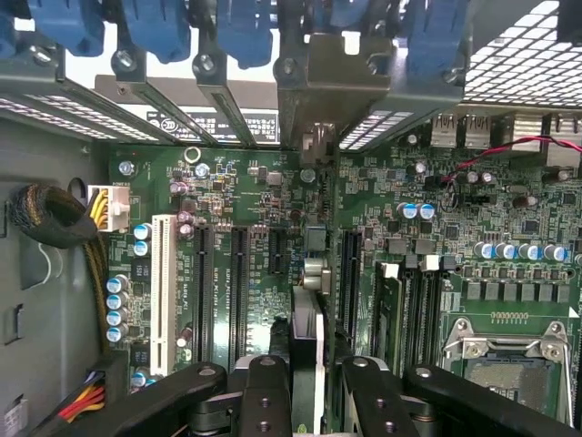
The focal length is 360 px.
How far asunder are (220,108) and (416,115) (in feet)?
0.202

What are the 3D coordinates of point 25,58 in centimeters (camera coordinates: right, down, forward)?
(-6.5, -4.0, 8.7)

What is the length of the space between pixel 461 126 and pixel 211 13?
0.493 feet

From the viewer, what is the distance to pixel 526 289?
0.198m

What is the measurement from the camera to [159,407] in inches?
3.15

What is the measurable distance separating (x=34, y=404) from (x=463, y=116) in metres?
0.242

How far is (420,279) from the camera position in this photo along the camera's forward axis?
0.198 meters

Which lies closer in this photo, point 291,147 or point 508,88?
point 508,88

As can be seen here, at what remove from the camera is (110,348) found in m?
0.201

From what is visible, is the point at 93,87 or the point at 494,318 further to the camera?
the point at 494,318

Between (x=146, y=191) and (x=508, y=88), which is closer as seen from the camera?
(x=508, y=88)

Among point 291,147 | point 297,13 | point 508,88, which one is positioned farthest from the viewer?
point 291,147

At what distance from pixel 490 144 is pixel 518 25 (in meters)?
0.106

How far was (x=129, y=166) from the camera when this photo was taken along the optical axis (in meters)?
0.196

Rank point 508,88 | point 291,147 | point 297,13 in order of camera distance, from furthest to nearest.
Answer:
point 291,147 → point 508,88 → point 297,13

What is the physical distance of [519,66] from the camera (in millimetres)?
118

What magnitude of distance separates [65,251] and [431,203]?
191mm

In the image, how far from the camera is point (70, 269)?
17.7 cm

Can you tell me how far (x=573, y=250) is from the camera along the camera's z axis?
0.204 metres

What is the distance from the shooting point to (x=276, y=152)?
198mm

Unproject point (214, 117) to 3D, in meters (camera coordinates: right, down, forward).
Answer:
(-0.028, -0.039, 0.133)

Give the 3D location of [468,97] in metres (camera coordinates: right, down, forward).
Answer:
(0.079, -0.055, 0.157)

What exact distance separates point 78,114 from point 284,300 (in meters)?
0.134
